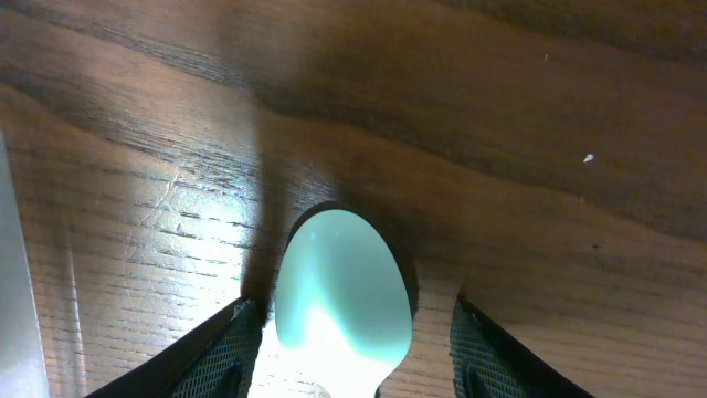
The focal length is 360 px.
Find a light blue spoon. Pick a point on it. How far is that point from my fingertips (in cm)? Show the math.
Where the fingertips would meet: at (349, 329), depth ≈ 9.5 cm
Light blue spoon: at (343, 304), depth ≈ 8.3 cm
Ahead = object depth − fingertip depth = 8.3 − 9.5 = -1.2 cm
Right of the fingertips ≈ -0.1 cm
Down from the fingertips ≈ -1.0 cm
Total distance = √(ahead² + right² + down²) = √((-1.2)² + (-0.1)² + (-1.0)²) = 1.6 cm
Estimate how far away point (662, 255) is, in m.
0.09
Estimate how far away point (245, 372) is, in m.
0.09
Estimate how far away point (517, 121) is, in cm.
7.6
